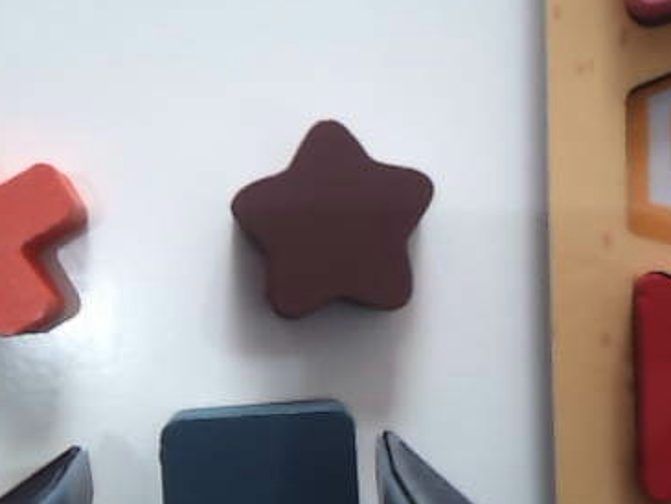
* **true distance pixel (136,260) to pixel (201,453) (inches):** 1.5
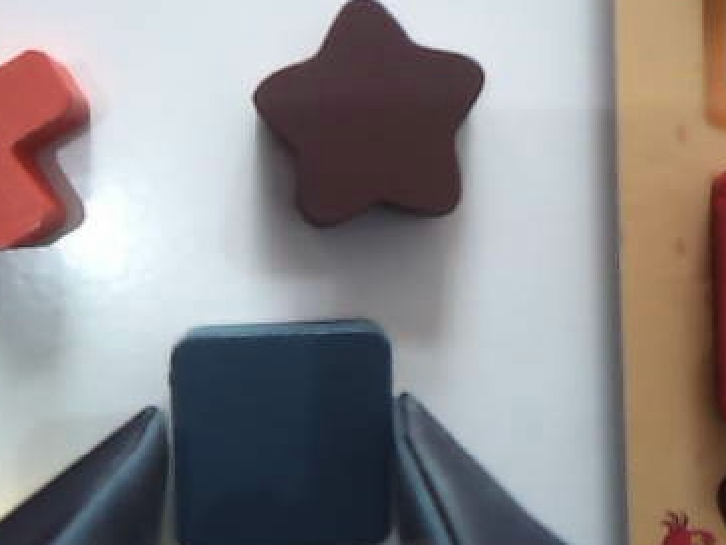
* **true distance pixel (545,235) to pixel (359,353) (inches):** 1.8
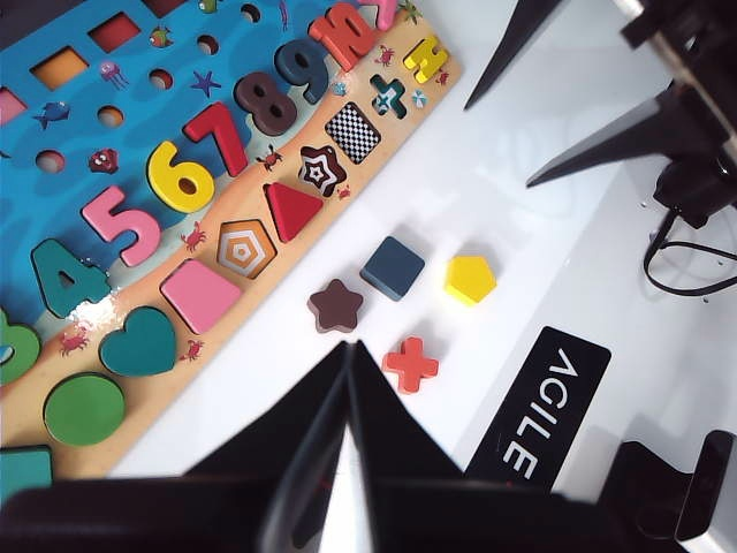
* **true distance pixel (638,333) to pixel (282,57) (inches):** 14.9
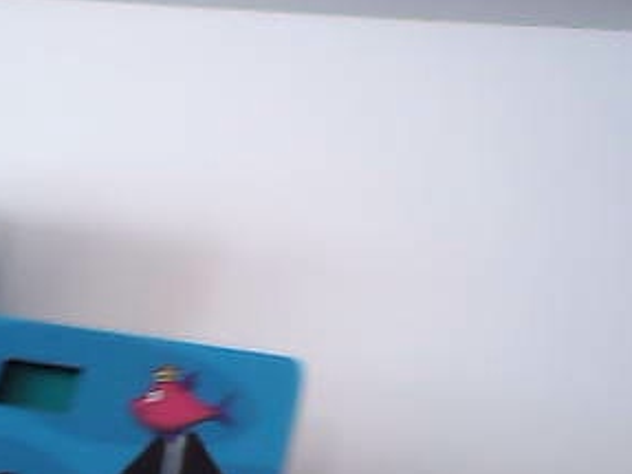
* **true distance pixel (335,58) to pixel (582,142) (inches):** 4.8
